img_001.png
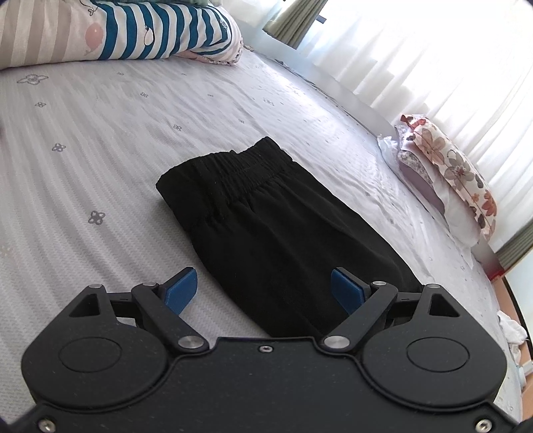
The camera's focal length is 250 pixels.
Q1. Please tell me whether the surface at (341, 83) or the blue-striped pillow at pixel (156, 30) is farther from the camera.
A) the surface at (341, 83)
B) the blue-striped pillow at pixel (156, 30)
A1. A

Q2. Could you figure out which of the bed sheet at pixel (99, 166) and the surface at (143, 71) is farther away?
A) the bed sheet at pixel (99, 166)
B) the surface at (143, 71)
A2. B

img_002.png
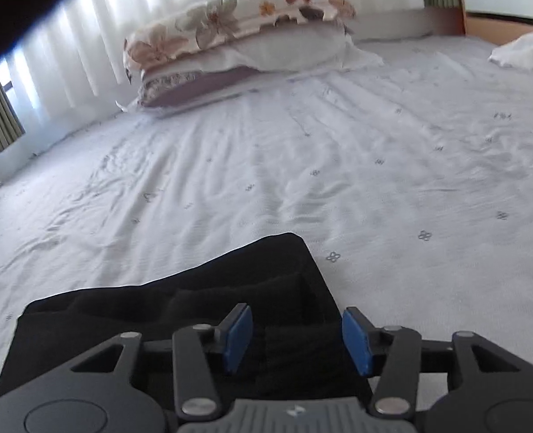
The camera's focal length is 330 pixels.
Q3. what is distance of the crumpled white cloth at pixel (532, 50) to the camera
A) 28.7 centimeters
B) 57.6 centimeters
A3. B

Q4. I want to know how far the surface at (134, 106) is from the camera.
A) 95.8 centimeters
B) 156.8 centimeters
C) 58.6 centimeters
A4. A

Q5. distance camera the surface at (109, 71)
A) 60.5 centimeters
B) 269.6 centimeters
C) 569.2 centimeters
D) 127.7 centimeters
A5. D

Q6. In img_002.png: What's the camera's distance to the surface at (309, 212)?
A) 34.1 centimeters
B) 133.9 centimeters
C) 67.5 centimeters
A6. A

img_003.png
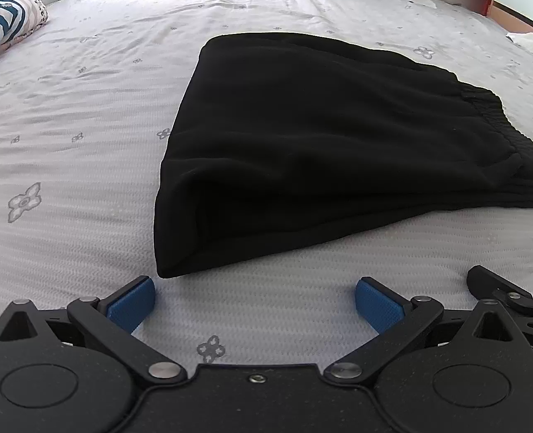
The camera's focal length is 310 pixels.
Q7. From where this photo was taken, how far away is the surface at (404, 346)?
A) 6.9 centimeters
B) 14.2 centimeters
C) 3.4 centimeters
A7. A

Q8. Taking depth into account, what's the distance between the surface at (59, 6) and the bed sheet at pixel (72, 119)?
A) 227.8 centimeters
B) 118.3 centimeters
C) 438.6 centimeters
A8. B

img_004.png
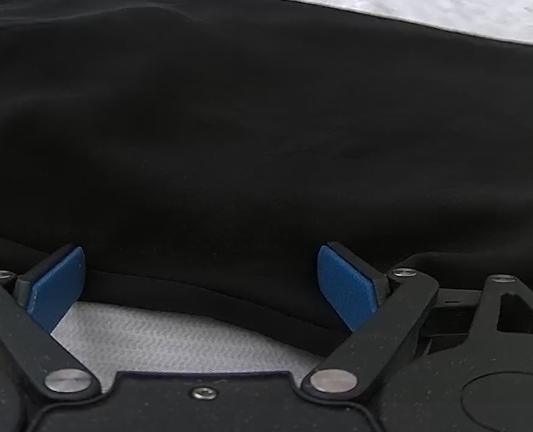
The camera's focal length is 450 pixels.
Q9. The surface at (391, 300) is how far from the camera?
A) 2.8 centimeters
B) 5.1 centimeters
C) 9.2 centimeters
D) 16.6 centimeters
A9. C

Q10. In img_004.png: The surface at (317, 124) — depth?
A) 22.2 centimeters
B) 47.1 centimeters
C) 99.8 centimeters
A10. A

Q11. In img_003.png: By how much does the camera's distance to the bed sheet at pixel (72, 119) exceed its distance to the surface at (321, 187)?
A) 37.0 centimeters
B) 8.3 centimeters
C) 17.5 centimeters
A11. B

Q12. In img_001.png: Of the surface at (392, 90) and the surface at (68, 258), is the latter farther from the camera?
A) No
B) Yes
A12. A

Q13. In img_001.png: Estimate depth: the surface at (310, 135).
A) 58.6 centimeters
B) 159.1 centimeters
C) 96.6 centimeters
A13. A

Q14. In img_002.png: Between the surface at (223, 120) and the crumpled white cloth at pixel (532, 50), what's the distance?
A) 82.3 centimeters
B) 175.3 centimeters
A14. A

